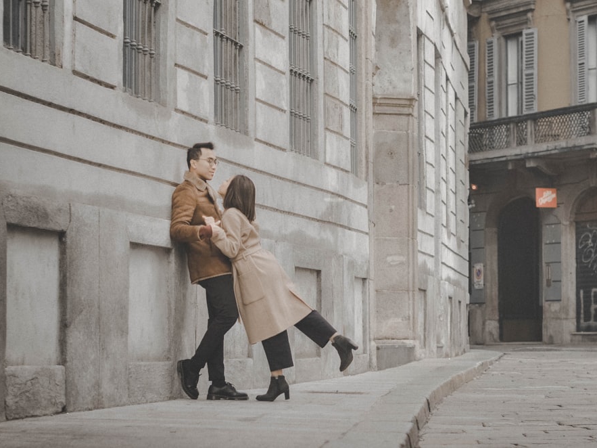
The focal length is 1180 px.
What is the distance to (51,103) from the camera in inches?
289

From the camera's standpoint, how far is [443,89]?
2287 cm

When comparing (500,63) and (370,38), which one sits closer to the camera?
(370,38)

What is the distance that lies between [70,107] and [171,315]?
2112mm

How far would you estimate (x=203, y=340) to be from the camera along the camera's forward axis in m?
8.65

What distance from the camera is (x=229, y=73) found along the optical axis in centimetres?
1078

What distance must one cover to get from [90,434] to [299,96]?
7250 mm

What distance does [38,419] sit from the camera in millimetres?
6864

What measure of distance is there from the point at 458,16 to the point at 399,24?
8.29 m

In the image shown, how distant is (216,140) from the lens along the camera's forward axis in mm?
10127

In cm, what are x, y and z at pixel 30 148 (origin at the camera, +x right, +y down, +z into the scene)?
(-161, -45, 709)

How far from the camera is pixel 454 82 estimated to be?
25411 mm

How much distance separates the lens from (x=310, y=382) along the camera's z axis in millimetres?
12015

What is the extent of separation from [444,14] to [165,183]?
15086 millimetres

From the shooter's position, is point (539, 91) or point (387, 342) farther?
point (539, 91)

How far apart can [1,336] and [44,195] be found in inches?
39.4

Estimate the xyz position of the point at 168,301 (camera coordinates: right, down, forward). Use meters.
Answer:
(-0.99, 0.59, 9.02)

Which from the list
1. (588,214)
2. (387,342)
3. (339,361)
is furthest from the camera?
(588,214)

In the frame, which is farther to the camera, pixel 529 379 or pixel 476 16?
pixel 476 16

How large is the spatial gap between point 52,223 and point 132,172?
125 centimetres

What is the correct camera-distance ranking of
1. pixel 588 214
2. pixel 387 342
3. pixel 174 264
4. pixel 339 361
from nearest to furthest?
pixel 174 264, pixel 339 361, pixel 387 342, pixel 588 214

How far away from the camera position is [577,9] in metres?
32.6

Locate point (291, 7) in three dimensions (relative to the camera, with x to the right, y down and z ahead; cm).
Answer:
(-7, -233, 1269)
